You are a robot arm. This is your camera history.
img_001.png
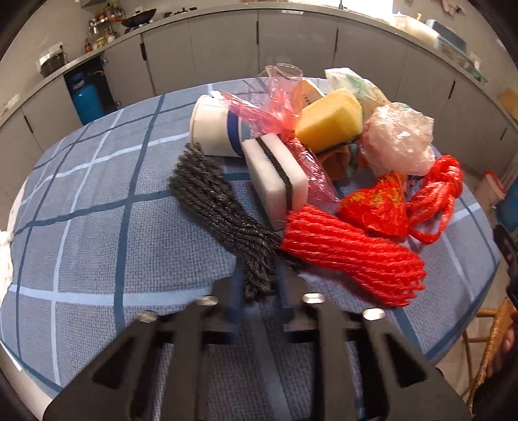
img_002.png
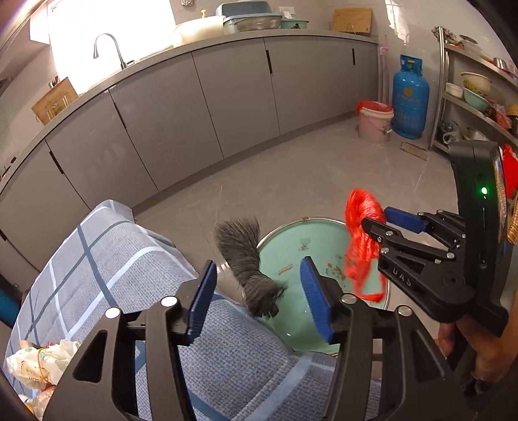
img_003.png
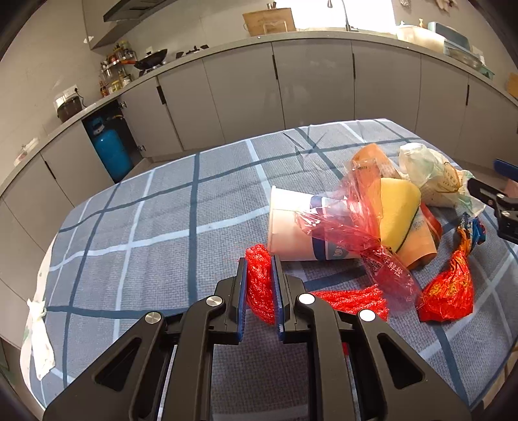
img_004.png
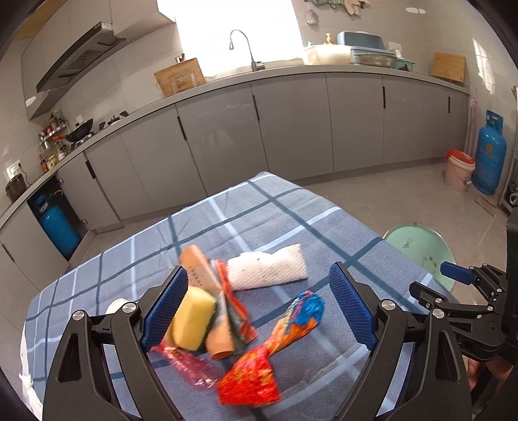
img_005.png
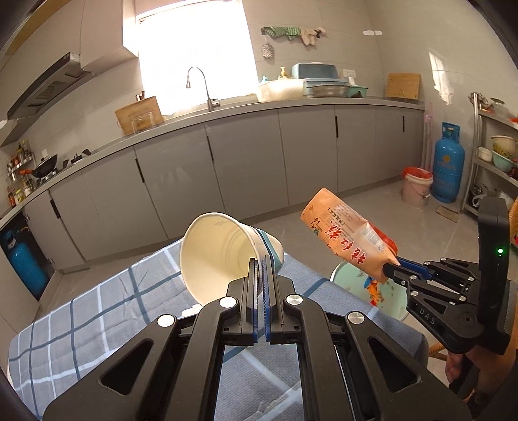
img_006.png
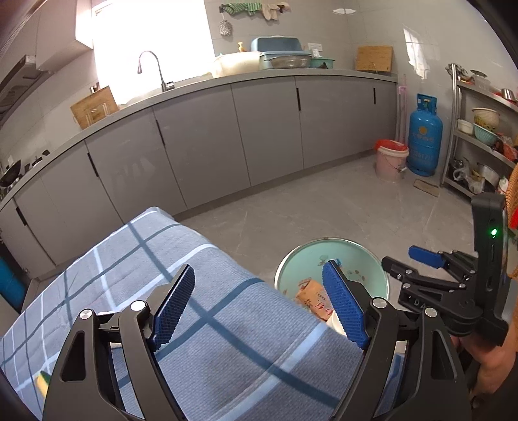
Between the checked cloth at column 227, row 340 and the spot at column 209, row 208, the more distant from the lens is the spot at column 209, row 208.
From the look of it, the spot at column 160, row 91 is 45.2 inches from the camera.
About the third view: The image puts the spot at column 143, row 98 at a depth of 45.3 inches.
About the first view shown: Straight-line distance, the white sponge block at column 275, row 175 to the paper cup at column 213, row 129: 3.3 inches.
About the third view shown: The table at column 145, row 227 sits 10.3 inches from the camera.
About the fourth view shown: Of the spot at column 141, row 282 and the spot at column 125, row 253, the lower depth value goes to the spot at column 141, row 282.
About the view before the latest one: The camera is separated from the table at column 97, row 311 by 11.1 inches.
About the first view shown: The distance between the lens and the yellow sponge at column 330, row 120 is 5.2 inches.
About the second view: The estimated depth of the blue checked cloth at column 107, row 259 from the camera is 8.3 inches.
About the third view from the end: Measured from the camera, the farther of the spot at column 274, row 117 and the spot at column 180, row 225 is the spot at column 274, row 117.
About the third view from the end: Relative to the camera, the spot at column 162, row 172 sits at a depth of 45.9 inches.
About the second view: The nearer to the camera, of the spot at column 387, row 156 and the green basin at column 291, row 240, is the green basin at column 291, row 240.
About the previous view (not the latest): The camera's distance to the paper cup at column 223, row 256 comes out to 6.5 inches.
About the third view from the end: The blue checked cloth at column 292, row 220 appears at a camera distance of 13.6 inches.
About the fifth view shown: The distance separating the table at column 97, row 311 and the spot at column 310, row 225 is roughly 17.8 inches.
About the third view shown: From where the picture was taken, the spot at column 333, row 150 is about 12.0 inches away.
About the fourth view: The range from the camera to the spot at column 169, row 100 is 35.3 inches.
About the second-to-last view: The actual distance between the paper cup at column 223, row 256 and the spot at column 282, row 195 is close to 46.3 inches.
